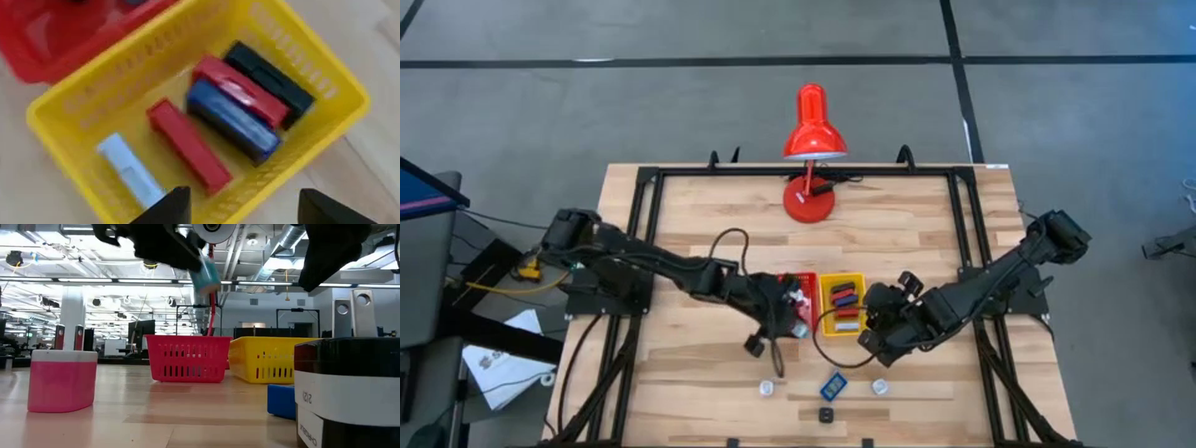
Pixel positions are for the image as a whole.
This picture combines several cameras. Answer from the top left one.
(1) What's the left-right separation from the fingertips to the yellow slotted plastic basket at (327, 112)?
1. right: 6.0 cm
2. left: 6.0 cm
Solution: 1. right: 6.0 cm
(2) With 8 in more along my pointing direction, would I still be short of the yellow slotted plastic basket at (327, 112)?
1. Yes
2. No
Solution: 2. No
